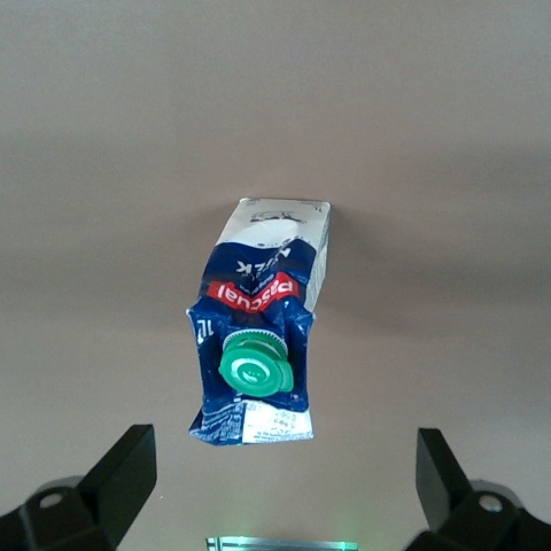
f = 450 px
[INFO] the milk at (257, 346) depth along approach from the jaw tips: 38 mm.
[INFO] Up/down to aim the gripper at the milk at (257, 346) (camera frame): Up.
[INFO] lateral gap from the gripper to the milk at (257, 346): Left 17 mm.
